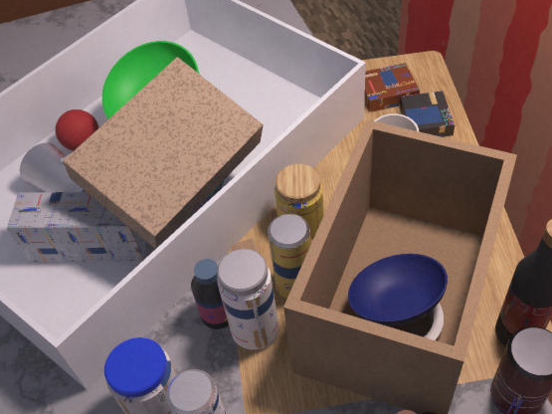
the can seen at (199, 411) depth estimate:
74.4 centimeters
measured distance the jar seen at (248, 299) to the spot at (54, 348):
23.4 centimeters
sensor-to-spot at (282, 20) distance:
134.2 centimeters
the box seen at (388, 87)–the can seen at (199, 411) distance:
65.2 centimeters
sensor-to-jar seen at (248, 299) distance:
81.9 centimeters
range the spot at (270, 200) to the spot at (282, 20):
45.0 centimeters
